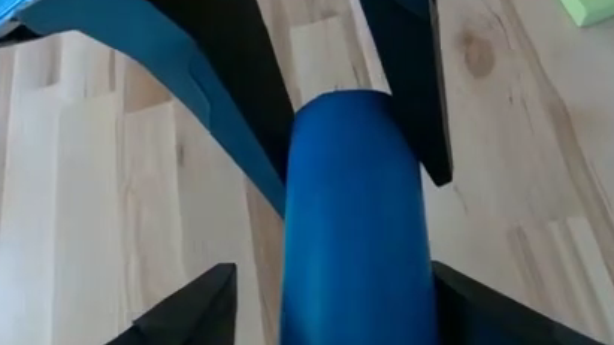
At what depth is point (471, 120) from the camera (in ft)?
0.924

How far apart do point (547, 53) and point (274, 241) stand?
0.629 feet

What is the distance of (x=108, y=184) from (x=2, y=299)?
0.329 ft

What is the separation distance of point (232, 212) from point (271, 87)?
0.185 metres

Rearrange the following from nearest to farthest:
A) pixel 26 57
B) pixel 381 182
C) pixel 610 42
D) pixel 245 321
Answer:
1. pixel 381 182
2. pixel 245 321
3. pixel 610 42
4. pixel 26 57

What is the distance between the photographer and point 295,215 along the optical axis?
0.095 meters

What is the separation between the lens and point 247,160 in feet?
0.370

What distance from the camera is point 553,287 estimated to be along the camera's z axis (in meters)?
0.238

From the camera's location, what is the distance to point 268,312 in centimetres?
26.2

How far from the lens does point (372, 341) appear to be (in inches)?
2.96

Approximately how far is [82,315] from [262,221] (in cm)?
12.4

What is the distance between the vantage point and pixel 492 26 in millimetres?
303

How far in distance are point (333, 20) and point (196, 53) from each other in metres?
0.245

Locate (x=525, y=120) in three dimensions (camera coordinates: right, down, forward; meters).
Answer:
(0.121, -0.029, 0.275)

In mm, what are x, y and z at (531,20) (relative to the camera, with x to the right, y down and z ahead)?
(134, -91, 299)

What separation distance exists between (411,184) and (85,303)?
25.9 cm

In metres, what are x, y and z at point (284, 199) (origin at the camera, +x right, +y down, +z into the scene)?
(-0.005, 0.006, 0.114)

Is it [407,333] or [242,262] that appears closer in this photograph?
[407,333]

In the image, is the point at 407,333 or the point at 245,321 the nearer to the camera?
the point at 407,333

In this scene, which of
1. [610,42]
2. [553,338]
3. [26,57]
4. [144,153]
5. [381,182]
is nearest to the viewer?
[553,338]

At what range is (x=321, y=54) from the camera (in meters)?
0.321

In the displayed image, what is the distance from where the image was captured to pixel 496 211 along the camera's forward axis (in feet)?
0.848

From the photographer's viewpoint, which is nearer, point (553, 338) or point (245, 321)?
point (553, 338)
